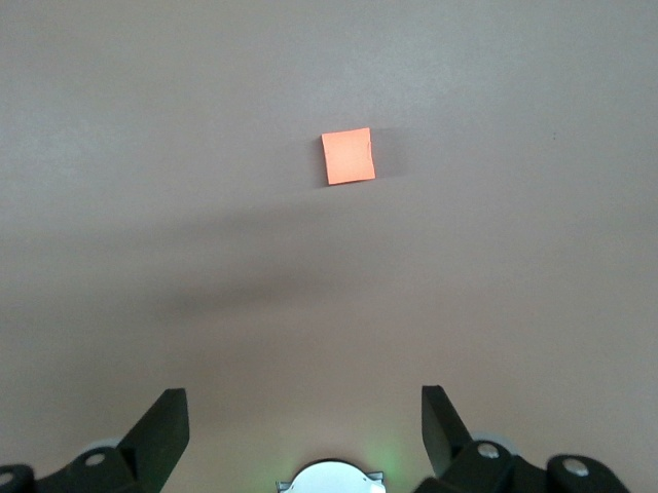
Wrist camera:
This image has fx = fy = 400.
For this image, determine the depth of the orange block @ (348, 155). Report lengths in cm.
51.4 cm

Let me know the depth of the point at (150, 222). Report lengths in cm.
57.5 cm

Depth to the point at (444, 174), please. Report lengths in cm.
55.5 cm

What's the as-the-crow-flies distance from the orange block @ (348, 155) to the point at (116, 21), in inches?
13.4 in

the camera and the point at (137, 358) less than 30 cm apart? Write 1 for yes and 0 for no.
0

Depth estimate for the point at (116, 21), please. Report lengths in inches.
19.8 in

